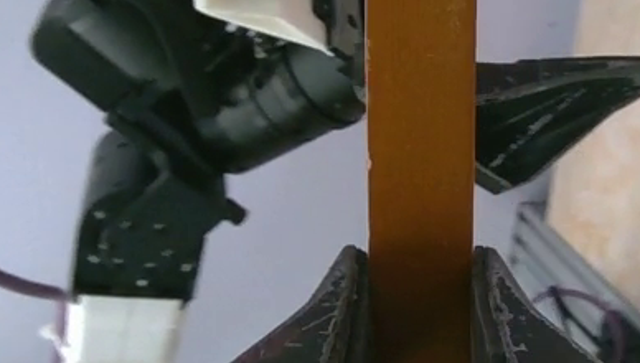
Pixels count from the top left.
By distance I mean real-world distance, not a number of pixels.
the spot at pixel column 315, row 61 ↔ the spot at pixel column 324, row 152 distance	46.5 centimetres.
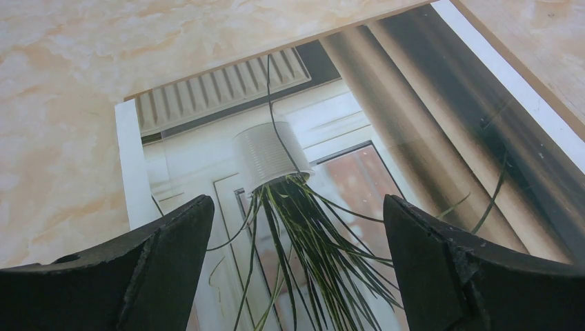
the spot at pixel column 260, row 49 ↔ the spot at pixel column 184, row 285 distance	20.6 centimetres.
